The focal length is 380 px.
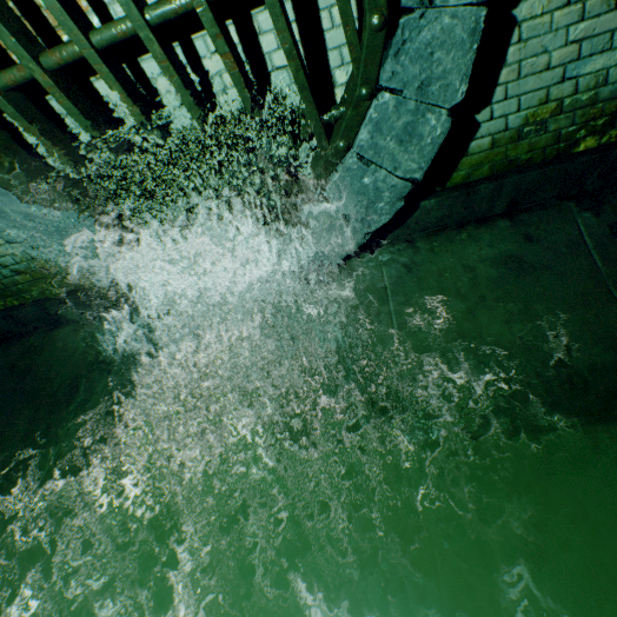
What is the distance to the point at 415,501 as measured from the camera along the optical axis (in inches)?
74.3

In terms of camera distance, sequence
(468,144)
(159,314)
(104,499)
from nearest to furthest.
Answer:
(468,144) < (104,499) < (159,314)

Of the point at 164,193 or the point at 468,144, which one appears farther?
the point at 164,193

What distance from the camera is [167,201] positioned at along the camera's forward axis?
2.63 metres

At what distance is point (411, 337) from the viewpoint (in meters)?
2.37

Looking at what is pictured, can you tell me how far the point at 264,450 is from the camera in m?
2.25

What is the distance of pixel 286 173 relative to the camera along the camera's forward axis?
2.35 metres

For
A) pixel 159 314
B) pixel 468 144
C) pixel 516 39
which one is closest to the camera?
pixel 516 39

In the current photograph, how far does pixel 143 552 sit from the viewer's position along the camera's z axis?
2212mm

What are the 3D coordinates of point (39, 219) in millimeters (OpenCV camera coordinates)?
(-1775, -598, 2560)

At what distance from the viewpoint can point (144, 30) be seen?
5.56 ft

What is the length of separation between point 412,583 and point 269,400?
1216 millimetres

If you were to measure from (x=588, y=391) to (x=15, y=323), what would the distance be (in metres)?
4.40

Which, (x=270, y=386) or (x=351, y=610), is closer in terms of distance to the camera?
(x=351, y=610)

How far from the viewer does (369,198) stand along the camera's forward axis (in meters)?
2.29

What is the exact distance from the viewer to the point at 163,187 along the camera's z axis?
2612mm

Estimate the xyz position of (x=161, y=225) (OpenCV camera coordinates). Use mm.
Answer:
(-1020, -591, 2670)

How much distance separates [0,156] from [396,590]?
10.1ft

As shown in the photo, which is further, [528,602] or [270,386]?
[270,386]

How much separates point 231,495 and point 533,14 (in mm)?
3100

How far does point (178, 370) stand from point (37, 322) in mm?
1648

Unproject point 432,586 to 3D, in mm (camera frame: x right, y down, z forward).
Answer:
(530, 1169, 1632)

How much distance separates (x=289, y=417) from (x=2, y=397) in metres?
2.71
